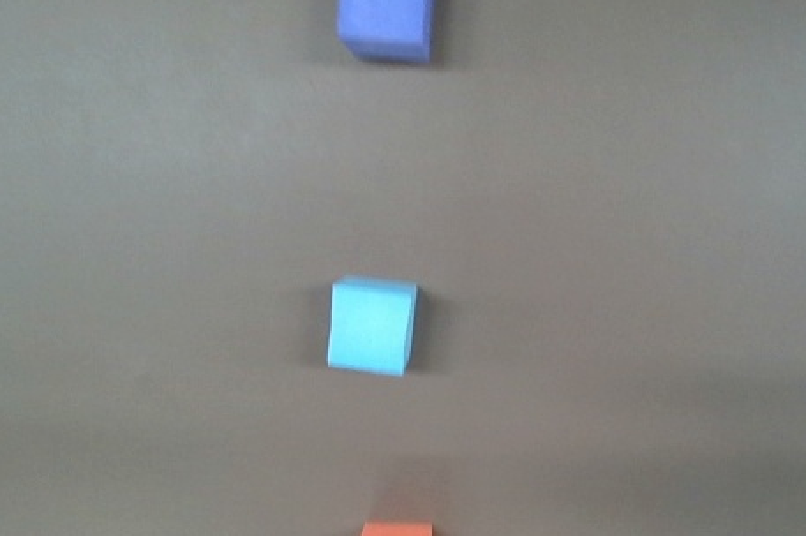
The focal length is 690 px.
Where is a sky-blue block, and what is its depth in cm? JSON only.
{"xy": [371, 309], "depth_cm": 50.6}
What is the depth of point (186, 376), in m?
0.59
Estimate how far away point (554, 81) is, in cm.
52.7
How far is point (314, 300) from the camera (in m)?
0.57
